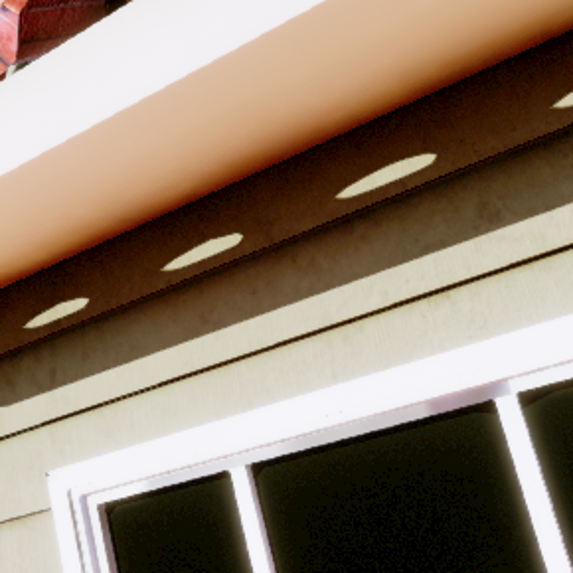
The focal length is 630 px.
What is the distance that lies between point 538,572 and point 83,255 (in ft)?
4.97

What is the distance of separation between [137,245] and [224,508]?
0.78 meters

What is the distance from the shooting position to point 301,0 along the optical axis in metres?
1.11

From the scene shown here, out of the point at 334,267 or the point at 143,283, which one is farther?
the point at 143,283

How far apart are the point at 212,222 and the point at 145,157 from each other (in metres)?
0.32

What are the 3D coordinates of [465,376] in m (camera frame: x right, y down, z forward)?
(0.41, 0.20, 1.39)

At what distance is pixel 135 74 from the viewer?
1.27 m

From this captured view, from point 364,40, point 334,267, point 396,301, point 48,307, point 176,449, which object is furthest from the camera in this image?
point 48,307

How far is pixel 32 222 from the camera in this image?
1702 mm

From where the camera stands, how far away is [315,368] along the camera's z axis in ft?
5.20

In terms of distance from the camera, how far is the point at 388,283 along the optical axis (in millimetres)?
1501

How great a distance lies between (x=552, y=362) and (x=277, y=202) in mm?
795

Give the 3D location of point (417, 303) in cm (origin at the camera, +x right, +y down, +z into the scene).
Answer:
(32, 4, 147)

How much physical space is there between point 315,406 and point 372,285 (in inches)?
13.1

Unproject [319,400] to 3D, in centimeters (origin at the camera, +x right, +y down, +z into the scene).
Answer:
(9, 28, 156)

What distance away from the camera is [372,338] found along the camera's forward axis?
1.52 meters

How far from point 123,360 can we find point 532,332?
1.14m

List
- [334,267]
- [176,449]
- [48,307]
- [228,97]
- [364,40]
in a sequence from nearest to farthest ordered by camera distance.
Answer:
[364,40] < [228,97] < [334,267] < [176,449] < [48,307]

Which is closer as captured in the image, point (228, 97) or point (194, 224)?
point (228, 97)

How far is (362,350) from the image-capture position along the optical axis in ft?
5.02

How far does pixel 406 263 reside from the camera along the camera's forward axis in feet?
4.87

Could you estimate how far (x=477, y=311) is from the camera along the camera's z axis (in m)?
1.40

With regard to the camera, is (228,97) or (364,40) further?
(228,97)
